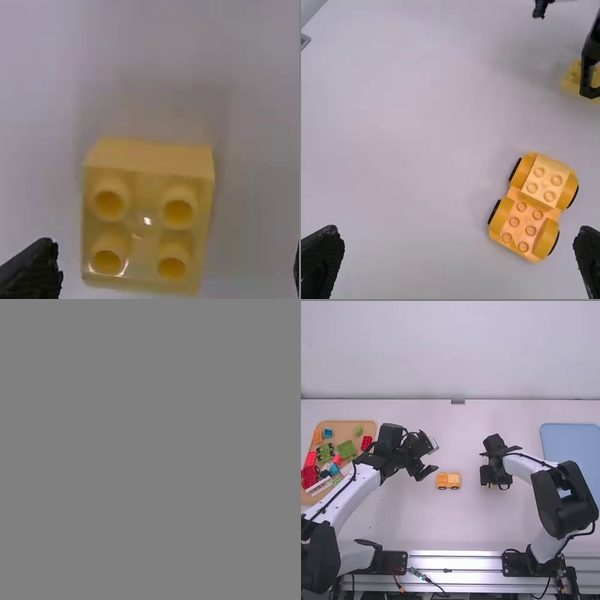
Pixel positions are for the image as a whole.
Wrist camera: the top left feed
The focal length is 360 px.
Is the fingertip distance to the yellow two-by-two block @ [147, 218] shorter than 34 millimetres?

Yes

